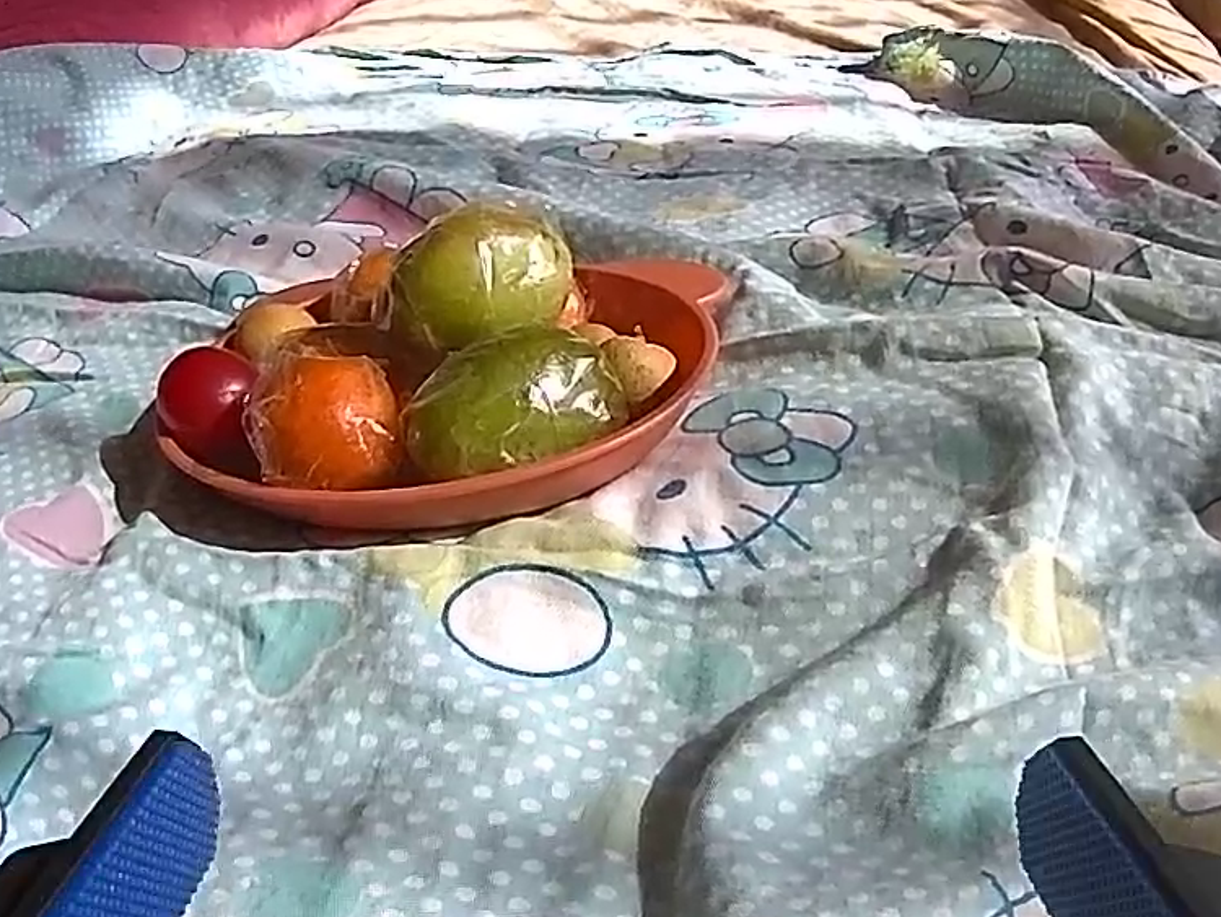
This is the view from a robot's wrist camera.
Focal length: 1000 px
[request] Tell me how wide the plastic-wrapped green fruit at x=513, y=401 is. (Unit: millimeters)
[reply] roughly 30mm
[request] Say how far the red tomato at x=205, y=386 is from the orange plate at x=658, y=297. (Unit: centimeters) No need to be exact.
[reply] roughly 13cm
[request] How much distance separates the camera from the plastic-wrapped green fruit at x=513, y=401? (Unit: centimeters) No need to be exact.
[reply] roughly 22cm
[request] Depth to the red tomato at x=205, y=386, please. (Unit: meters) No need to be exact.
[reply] roughly 0.25m
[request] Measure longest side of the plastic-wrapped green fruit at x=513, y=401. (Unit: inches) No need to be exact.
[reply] roughly 2in
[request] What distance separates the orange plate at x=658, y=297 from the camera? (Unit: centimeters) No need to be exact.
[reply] roughly 29cm
